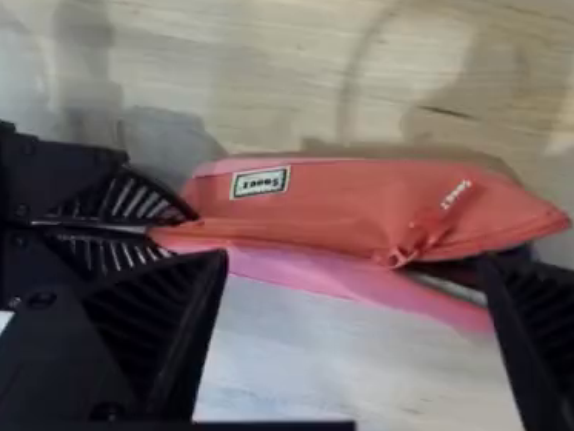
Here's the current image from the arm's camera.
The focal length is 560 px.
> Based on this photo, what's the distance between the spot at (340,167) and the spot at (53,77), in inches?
8.5 inches
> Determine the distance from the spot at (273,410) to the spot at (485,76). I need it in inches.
11.0 inches
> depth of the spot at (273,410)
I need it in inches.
16.7 inches
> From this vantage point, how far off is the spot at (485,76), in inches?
12.8 inches
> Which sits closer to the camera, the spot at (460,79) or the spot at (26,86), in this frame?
The spot at (460,79)
